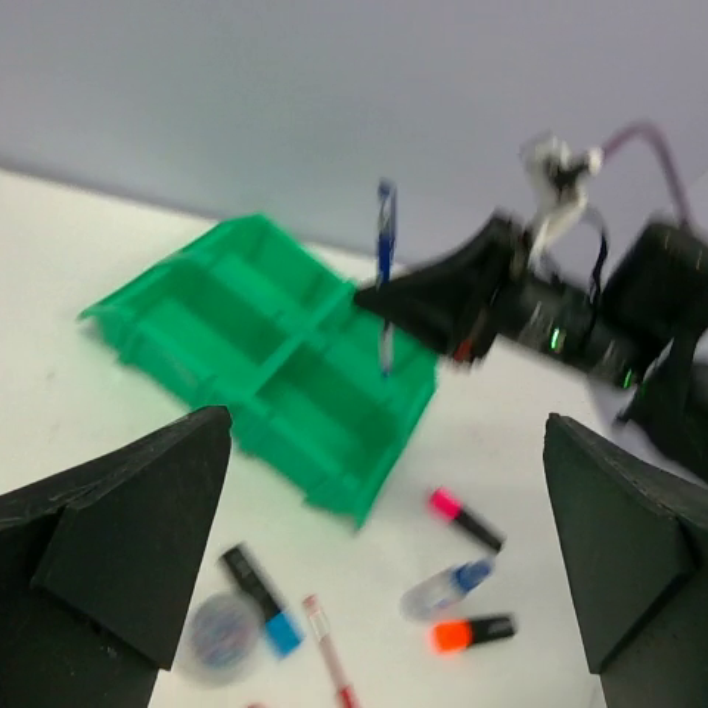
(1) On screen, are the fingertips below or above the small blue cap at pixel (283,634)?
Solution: above
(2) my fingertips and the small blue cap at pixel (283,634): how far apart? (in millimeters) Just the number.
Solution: 435
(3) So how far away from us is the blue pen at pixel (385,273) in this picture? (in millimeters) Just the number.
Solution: 420
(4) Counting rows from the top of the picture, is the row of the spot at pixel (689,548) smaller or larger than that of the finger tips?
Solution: larger
